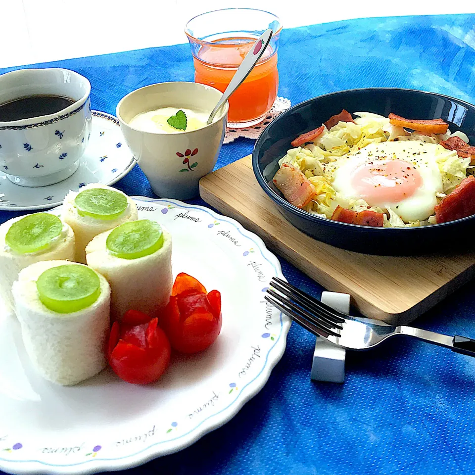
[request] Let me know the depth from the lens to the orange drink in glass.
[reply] 26.9 in
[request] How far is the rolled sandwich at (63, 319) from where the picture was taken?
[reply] 18.6 in
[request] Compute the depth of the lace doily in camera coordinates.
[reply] 28.1 in
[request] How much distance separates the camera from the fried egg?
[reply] 23.3 in
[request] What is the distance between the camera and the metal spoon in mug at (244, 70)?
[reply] 24.7 in
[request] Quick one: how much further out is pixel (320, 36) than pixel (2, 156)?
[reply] 9.2 in
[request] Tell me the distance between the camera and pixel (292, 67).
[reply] 31.0 in
